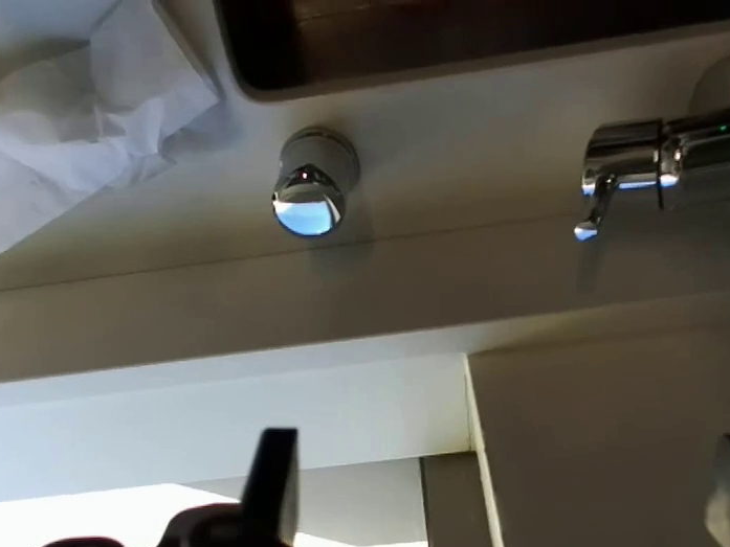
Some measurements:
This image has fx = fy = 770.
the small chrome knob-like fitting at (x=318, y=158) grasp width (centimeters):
4.0
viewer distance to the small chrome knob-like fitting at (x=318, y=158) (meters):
0.426
